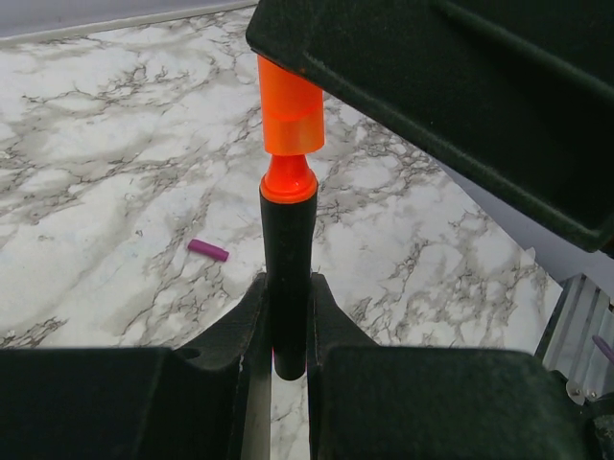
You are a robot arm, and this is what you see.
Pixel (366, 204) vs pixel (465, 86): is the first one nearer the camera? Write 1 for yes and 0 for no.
0
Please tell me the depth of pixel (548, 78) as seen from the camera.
2.7 inches
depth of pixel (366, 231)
19.5 inches
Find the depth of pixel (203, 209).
16.6 inches
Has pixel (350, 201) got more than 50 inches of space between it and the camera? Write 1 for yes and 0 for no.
0
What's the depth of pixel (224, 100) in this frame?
20.5 inches
